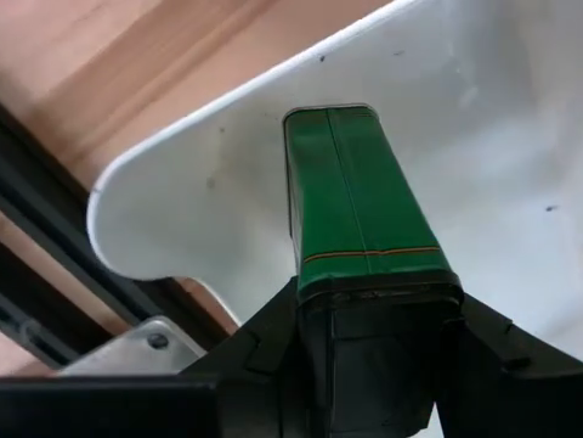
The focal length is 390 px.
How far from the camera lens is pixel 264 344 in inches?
2.68

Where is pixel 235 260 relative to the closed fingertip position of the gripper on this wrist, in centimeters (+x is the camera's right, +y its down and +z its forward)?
(-4.4, -0.2, 6.7)

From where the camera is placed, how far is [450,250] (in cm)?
17.5

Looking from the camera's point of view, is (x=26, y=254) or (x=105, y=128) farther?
(x=26, y=254)

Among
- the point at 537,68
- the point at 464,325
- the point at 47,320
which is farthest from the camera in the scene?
the point at 47,320

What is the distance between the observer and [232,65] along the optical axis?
149 millimetres

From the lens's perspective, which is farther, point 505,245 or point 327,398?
point 505,245

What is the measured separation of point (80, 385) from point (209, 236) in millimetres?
130

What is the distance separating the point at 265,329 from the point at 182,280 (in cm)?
12.7

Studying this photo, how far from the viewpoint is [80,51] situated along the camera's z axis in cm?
15.2

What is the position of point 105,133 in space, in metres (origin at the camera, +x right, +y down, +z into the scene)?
(-0.075, -0.035, 0.166)

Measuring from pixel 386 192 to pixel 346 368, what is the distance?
0.039m

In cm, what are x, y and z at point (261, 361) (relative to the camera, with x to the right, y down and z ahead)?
(-0.5, 2.3, 6.3)

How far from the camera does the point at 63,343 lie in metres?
0.197

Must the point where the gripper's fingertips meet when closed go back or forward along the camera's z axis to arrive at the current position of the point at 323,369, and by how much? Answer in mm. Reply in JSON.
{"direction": "back", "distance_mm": 34}

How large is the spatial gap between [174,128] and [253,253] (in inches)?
2.46

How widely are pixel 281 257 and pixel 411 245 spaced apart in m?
0.111

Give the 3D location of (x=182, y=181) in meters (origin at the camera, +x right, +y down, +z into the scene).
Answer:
(-0.041, -0.014, 0.155)

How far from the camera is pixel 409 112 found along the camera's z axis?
14.8 cm

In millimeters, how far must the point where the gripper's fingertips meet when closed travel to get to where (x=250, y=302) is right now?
87

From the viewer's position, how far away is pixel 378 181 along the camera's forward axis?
0.092 meters

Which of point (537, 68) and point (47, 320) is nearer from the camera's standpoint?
point (537, 68)

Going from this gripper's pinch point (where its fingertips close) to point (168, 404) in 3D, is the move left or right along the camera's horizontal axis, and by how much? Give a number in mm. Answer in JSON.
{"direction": "left", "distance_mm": 31}

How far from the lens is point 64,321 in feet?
0.657

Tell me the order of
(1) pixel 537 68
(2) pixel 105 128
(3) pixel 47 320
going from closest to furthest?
(1) pixel 537 68, (2) pixel 105 128, (3) pixel 47 320

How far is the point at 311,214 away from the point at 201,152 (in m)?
0.085

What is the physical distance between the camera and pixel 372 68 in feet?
0.464
